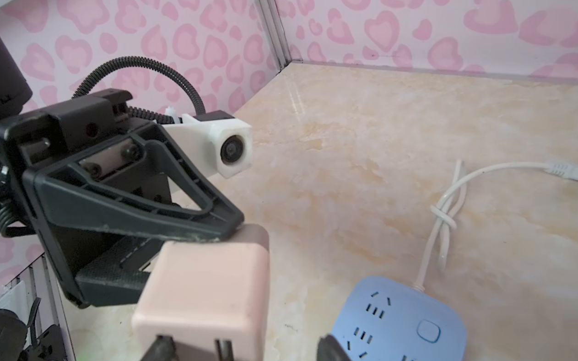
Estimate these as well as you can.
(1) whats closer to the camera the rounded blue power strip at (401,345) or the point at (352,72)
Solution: rounded blue power strip at (401,345)
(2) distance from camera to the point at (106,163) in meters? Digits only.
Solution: 0.128
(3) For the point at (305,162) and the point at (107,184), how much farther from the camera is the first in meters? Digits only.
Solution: 0.408
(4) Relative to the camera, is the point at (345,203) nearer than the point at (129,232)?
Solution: no
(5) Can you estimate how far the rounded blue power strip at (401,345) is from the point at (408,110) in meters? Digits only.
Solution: 0.365
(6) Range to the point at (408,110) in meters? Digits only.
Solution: 0.542
